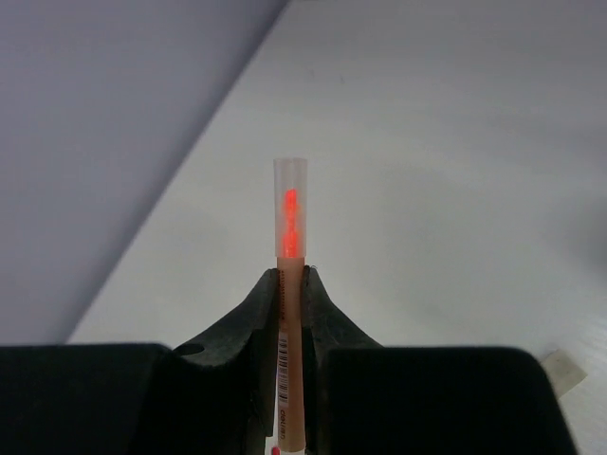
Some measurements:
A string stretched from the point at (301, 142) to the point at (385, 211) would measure 14 cm.
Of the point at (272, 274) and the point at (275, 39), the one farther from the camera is the point at (275, 39).
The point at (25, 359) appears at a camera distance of 3 cm.
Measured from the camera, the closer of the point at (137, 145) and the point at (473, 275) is the point at (473, 275).
